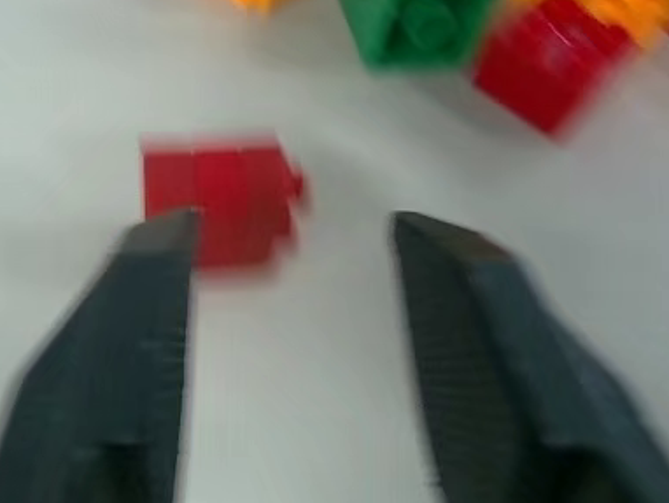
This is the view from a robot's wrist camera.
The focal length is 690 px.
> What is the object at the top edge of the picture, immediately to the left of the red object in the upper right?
It is a green toy block.
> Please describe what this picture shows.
A blurry view from a gripper shows its two dark fingers over a pale surface, with red, green and orange toy blocks in view.
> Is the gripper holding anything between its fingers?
No, it is not.
> Find the depth of the lone red brick at (221, 198).
14.0 centimeters
